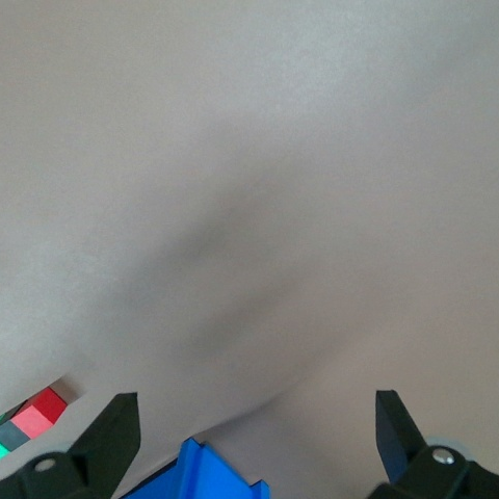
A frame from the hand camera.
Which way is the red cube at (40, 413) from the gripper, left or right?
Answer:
Left
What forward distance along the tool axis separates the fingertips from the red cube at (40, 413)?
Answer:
28.1 cm
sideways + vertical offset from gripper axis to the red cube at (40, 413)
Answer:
Left 26.8 cm, down 16.0 cm
